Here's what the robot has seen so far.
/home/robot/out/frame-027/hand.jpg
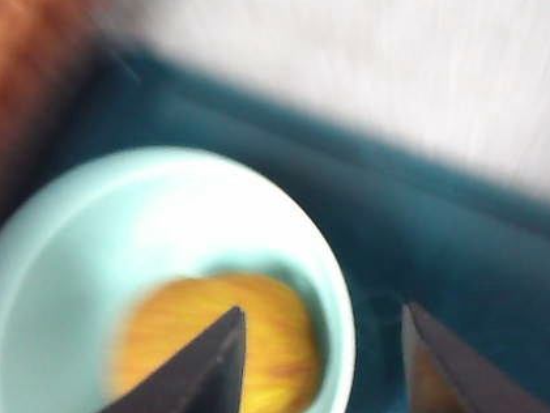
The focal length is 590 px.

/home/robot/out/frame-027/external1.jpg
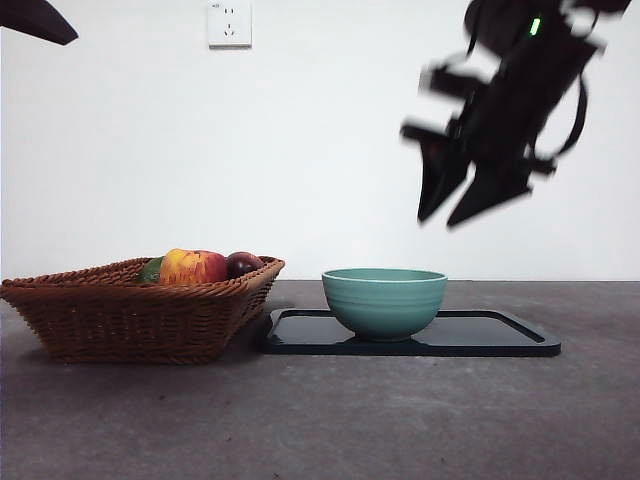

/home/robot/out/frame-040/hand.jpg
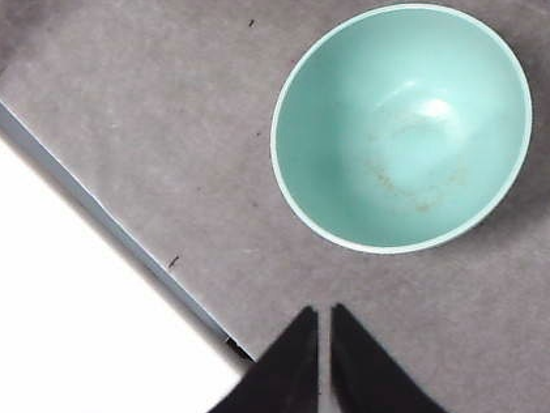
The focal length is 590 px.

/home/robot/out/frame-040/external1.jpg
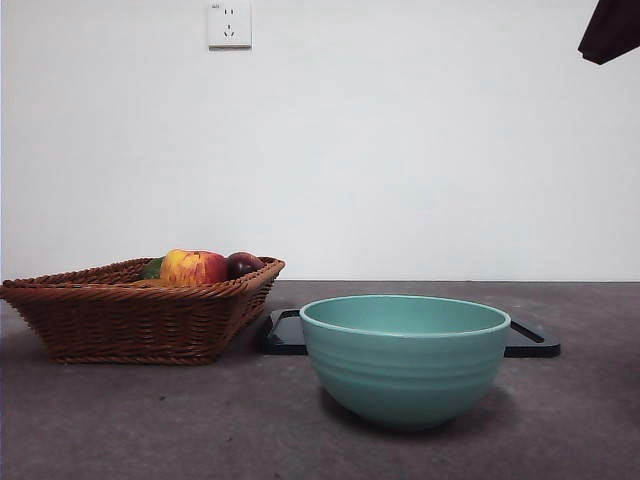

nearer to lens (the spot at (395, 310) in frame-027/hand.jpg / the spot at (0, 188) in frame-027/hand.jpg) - The spot at (395, 310) in frame-027/hand.jpg.
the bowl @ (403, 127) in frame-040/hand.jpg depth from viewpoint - 31.2 centimeters.
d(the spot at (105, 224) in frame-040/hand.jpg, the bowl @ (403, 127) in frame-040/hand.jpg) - 19.9 centimeters.
